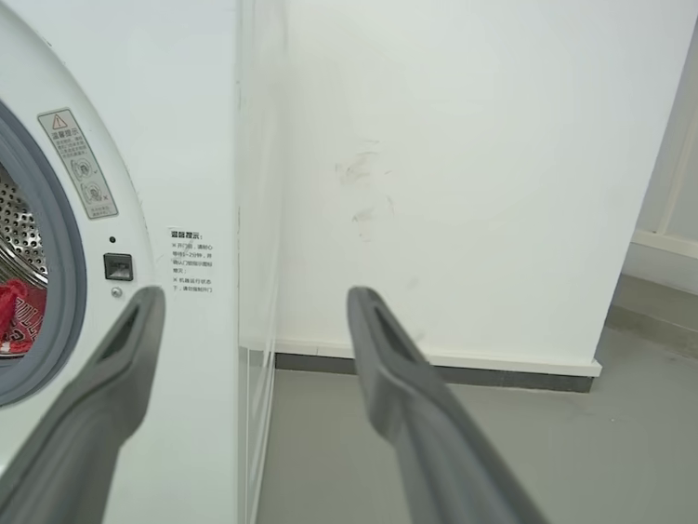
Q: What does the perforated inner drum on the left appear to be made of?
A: It appears to be made of shiny metal.
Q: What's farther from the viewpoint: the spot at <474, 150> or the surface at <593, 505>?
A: spot at <474, 150>
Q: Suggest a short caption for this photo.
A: Gripper beside an open washing machine
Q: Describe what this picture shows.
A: Two grey gripper fingers reach forward in front of a white front-loading laundry machine with red fabric inside, next to a scuffed white wall and a grey floor.
